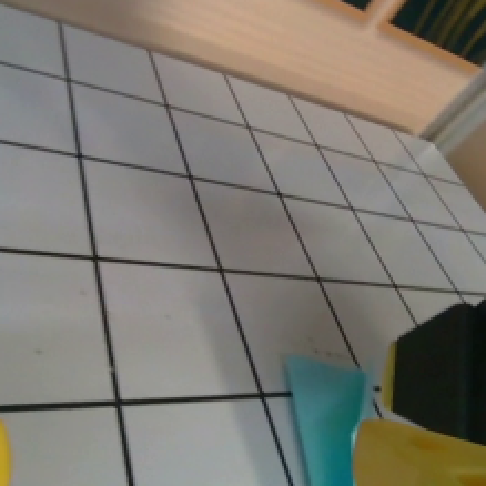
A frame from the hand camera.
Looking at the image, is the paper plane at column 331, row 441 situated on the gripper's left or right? right
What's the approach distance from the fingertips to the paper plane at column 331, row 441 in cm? 16.2cm
